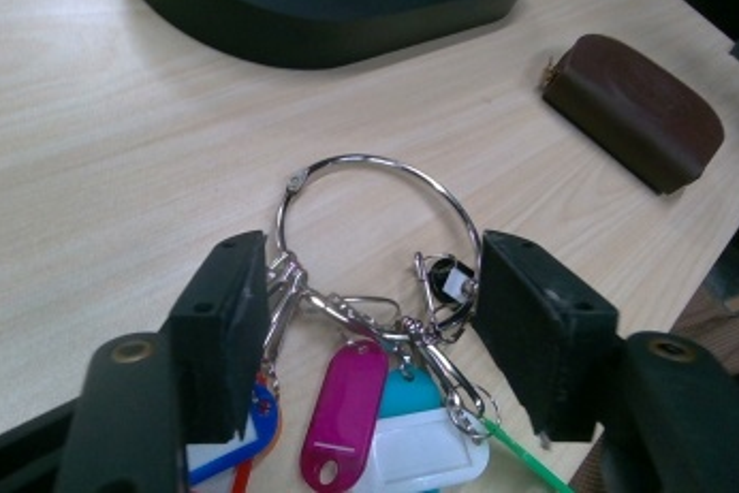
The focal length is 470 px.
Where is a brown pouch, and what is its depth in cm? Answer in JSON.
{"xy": [609, 90], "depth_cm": 27.1}
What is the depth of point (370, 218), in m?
0.197
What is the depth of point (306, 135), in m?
0.209
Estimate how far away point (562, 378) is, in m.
0.072
